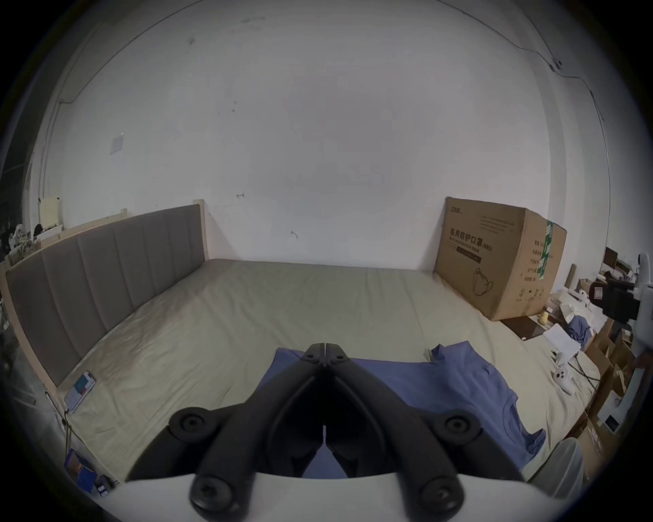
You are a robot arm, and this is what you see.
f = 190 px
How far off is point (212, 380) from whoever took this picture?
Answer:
Roughly 34.4 cm.
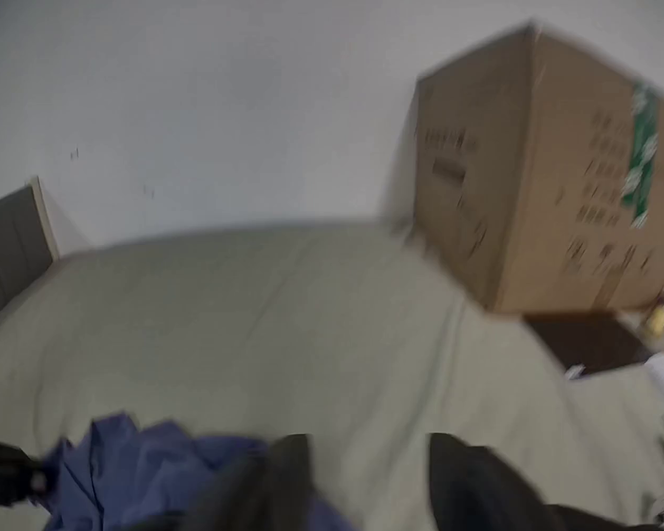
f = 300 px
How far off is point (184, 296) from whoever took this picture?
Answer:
Roughly 55.4 cm.
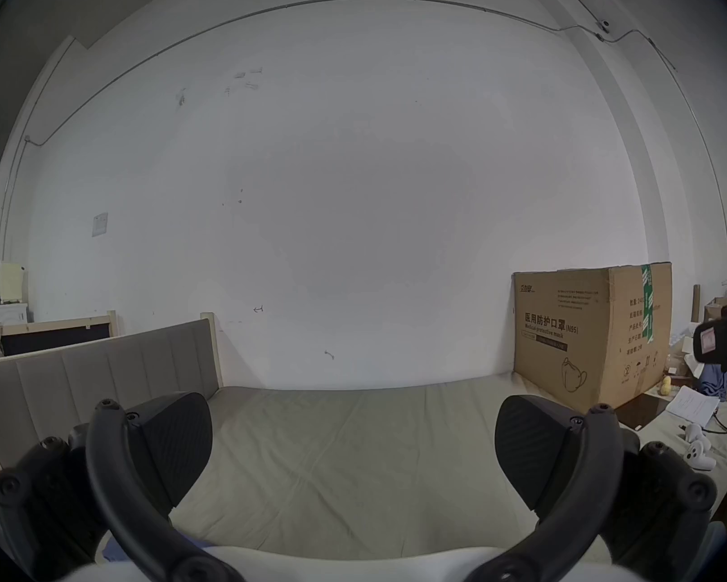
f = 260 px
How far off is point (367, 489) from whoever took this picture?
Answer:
Roughly 49.4 cm.
